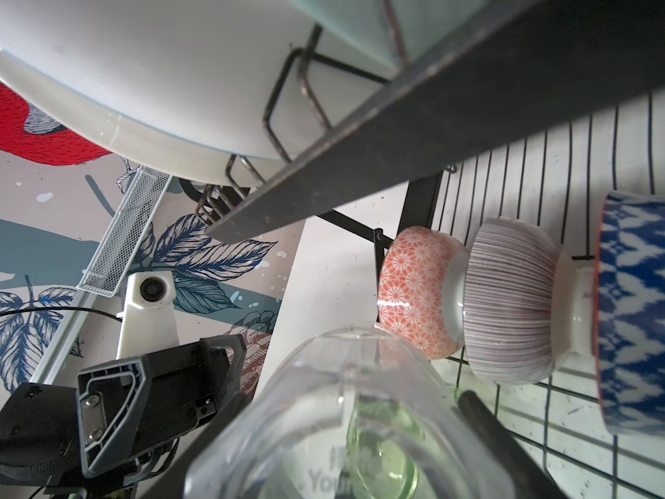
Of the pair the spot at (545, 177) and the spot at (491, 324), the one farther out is the spot at (545, 177).
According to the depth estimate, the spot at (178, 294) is 67.4 cm from the camera.
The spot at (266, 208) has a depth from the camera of 11.2 cm.
